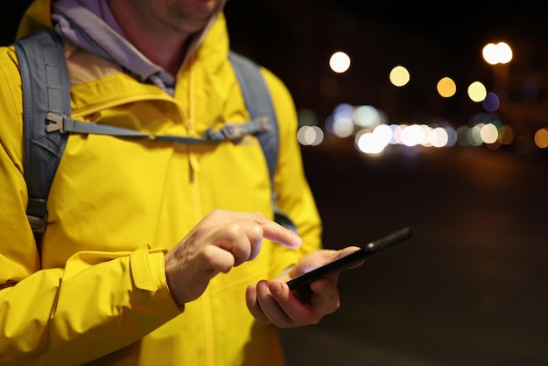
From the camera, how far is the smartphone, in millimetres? 969
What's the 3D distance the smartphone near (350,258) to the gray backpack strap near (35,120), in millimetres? 385
